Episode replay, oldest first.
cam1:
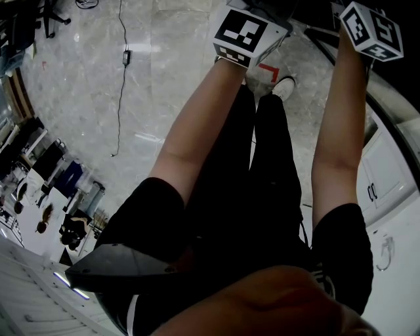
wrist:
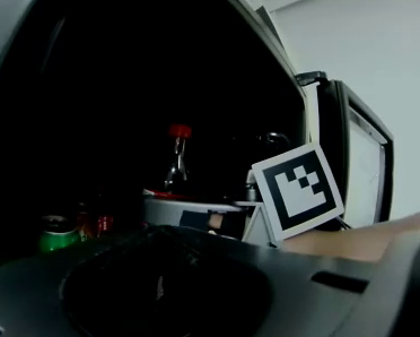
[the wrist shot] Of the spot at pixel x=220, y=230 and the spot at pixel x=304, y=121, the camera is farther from the spot at pixel x=304, y=121.
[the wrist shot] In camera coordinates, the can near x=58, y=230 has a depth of 134 millimeters.
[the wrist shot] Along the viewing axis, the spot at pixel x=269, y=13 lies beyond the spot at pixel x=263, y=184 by 556 millimeters.
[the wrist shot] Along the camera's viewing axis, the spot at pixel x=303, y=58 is 1368 millimeters out.
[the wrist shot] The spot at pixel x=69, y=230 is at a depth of 141 millimeters.
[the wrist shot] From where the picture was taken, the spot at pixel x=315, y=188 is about 154 millimeters away.
